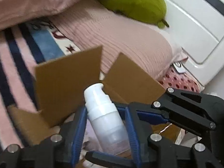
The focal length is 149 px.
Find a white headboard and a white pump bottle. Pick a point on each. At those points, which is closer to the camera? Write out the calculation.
White headboard: pixel (203, 4), depth ~ 54.0 cm
White pump bottle: pixel (105, 118), depth ~ 11.2 cm
Comparison: 11.2 < 54.0
Closer to the camera: white pump bottle
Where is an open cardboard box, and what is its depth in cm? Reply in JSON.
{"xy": [67, 82], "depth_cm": 21.8}
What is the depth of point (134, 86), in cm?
25.4
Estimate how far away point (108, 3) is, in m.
0.628
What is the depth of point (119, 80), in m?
0.267
